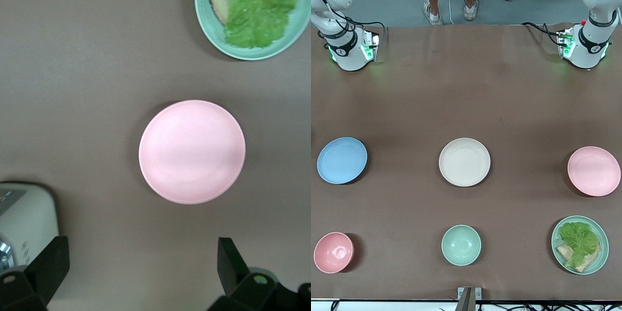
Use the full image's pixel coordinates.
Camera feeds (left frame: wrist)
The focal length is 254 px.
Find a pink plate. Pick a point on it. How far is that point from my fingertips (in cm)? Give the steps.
Where the fingertips would meet: pixel (143, 252), depth ≈ 16.4 cm
Pink plate: pixel (191, 151), depth ≈ 49.4 cm
Forward = object depth - fingertip depth = 49.4 - 16.4 = 33.0 cm
Right of the fingertips ≈ 7.4 cm
Down from the fingertips ≈ -7.2 cm
Distance = sqrt(forward^2 + right^2 + down^2) = sqrt(33.0^2 + 7.4^2 + (-7.2)^2) = 34.6 cm
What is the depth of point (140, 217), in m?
0.53
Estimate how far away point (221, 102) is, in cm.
47.4
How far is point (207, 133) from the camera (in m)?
0.48
